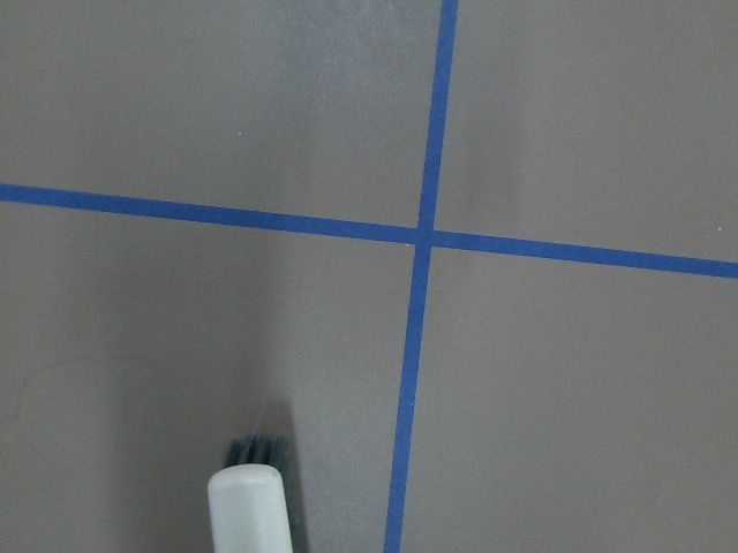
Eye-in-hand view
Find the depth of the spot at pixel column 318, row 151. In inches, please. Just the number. 12.5
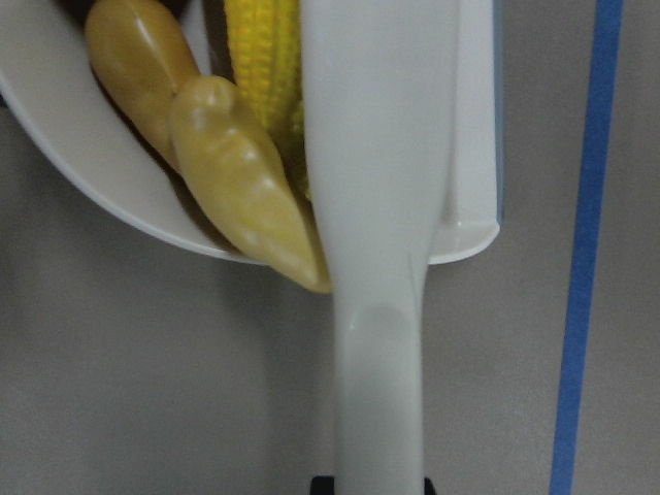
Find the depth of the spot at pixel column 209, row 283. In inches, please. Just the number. 8.4
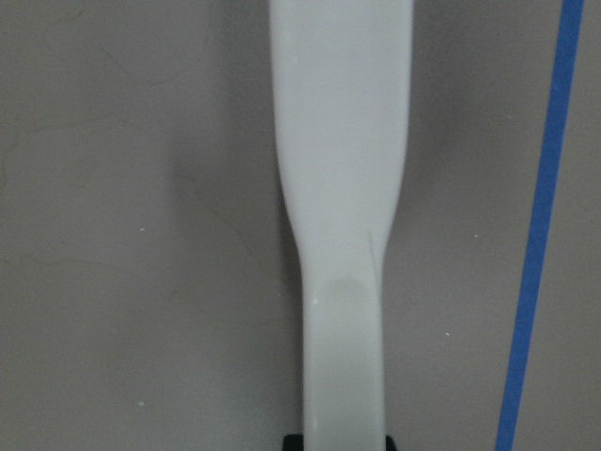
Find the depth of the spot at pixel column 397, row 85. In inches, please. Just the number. 6.0
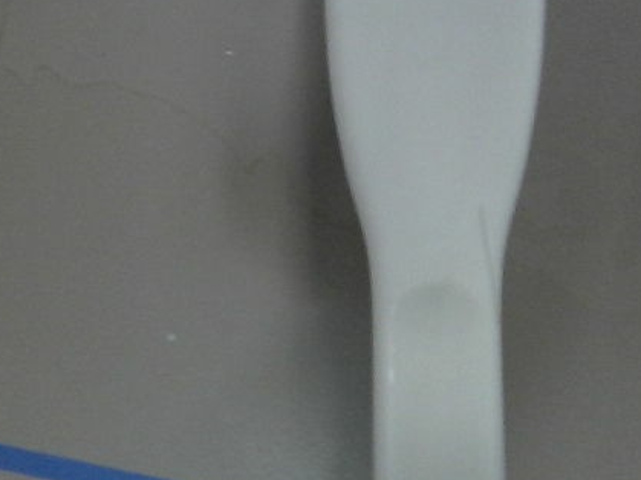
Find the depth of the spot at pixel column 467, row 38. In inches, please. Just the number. 5.7
